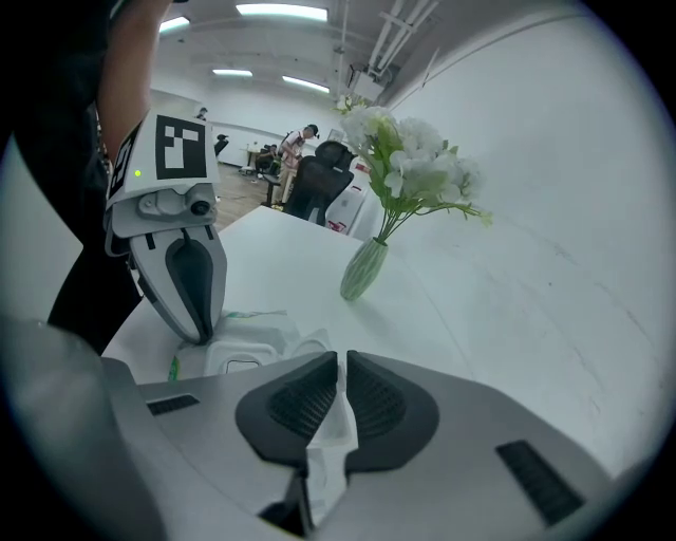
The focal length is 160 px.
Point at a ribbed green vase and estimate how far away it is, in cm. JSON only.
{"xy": [364, 265], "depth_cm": 27.2}
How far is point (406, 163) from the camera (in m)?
0.122
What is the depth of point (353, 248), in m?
0.553
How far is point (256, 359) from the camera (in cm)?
12.6
